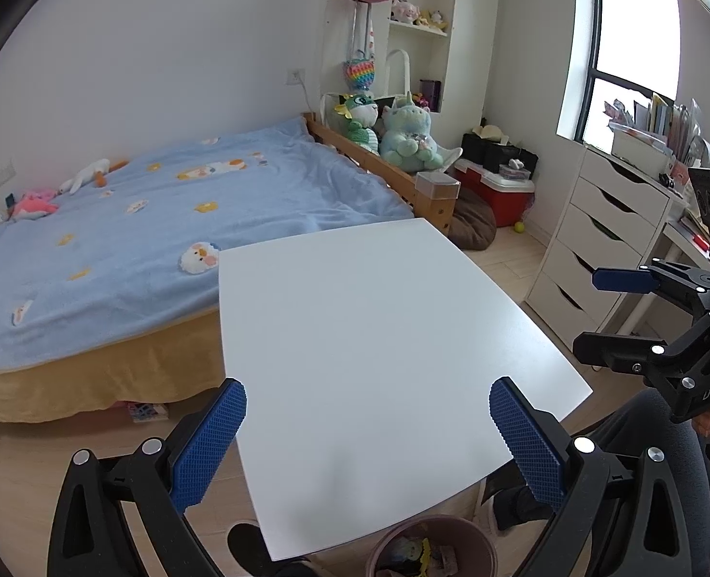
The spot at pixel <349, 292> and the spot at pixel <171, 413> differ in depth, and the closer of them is the spot at pixel <349, 292>.
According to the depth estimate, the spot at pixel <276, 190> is 78.5 cm from the camera.
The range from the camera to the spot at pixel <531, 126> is 132.1 cm.
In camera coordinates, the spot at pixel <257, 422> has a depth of 21.8 cm.
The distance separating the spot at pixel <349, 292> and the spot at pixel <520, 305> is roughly 98.8 cm.
